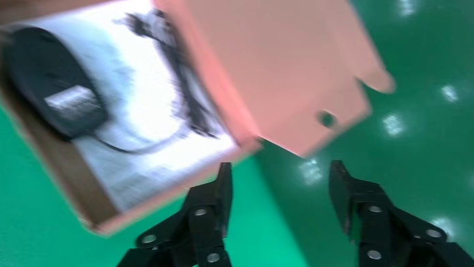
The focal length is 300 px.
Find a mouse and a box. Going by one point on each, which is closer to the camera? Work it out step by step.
Mouse: pixel (50, 80), depth ~ 27.1 cm
Box: pixel (275, 91), depth ~ 35.7 cm
Depths: 27.1 < 35.7
Closer to the camera: mouse
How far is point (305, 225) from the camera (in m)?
0.409
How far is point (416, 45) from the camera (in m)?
0.590
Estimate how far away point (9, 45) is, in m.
0.260
